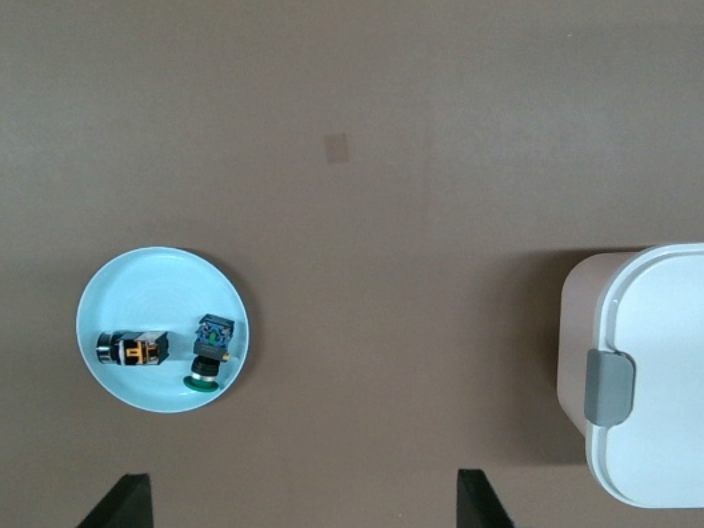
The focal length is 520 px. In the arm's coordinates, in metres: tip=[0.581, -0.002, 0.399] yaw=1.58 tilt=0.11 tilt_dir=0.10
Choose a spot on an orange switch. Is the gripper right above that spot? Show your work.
Orange switch: at (131, 351)
Going straight down, the gripper lands at: (326, 271)
Error right in the picture ≈ -0.207 m
Error up in the picture ≈ -0.074 m
Picture right, in the arm's axes = (cos(yaw), sin(yaw)) = (cos(1.58), sin(1.58)) = (-0.009, 1.000)
Picture up, in the arm's axes = (-sin(yaw), cos(yaw)) = (-1.000, -0.009)
Move = error right × picture right + error up × picture up = -0.207 × (-0.009, 1.000) + (-0.074) × (-1.000, -0.009) = (0.076, -0.206) m
Goal = tip + move = (0.581, -0.002) + (0.076, -0.206) = (0.657, -0.208) m
Distance to move = √(0.076² + (-0.206)²) = 0.220 m
Lined up (within 0.02 m)? 0.220 ≥ 0.02, so no
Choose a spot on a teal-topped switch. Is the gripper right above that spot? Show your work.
Teal-topped switch: at (211, 351)
Going straight down, the gripper lands at: (326, 271)
Error right in the picture ≈ -0.125 m
Error up in the picture ≈ -0.078 m
Picture right, in the arm's axes = (cos(yaw), sin(yaw)) = (cos(1.58), sin(1.58)) = (-0.009, 1.000)
Picture up, in the arm's axes = (-sin(yaw), cos(yaw)) = (-1.000, -0.009)
Move = error right × picture right + error up × picture up = -0.125 × (-0.009, 1.000) + (-0.078) × (-1.000, -0.009) = (0.079, -0.124) m
Goal = tip + move = (0.581, -0.002) + (0.079, -0.124) = (0.660, -0.126) m
Distance to move = √(0.079² + (-0.124)²) = 0.147 m
Lined up (within 0.02 m)? 0.147 ≥ 0.02, so no
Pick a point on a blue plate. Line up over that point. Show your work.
Blue plate: at (163, 280)
Going straight down, the gripper lands at: (326, 271)
Error right in the picture ≈ -0.179 m
Error up in the picture ≈ -0.006 m
Picture right, in the arm's axes = (cos(yaw), sin(yaw)) = (cos(1.58), sin(1.58)) = (-0.009, 1.000)
Picture up, in the arm's axes = (-sin(yaw), cos(yaw)) = (-1.000, -0.009)
Move = error right × picture right + error up × picture up = -0.179 × (-0.009, 1.000) + (-0.006) × (-1.000, -0.009) = (0.008, -0.179) m
Goal = tip + move = (0.581, -0.002) + (0.008, -0.179) = (0.589, -0.181) m
Distance to move = √(0.008² + (-0.179)²) = 0.179 m
Already lined up (within 0.02 m)? 0.179 ≥ 0.02, so no
